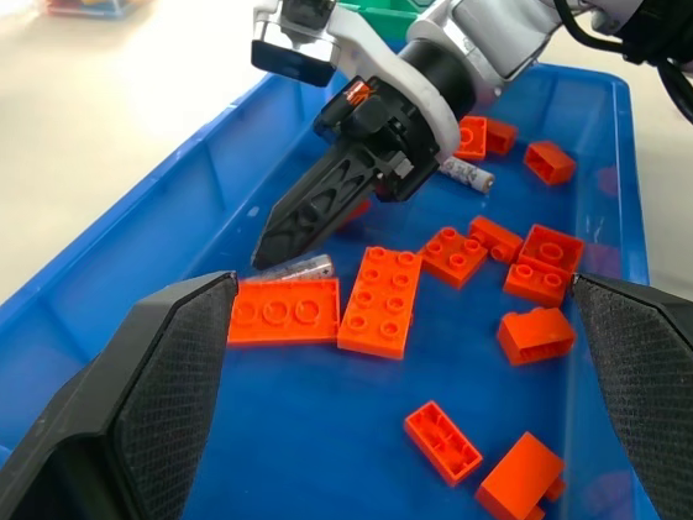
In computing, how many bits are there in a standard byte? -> Eight bits
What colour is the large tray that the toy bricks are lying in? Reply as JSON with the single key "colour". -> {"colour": "blue"}
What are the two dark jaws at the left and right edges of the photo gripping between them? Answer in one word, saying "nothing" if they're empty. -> Nothing
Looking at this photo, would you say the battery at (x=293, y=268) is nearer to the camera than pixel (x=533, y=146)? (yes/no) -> Yes
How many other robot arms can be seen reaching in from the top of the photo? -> Just one
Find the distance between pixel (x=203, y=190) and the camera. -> 26.5 centimetres or so.
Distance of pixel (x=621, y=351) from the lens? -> Roughly 8.2 centimetres from the viewpoint.
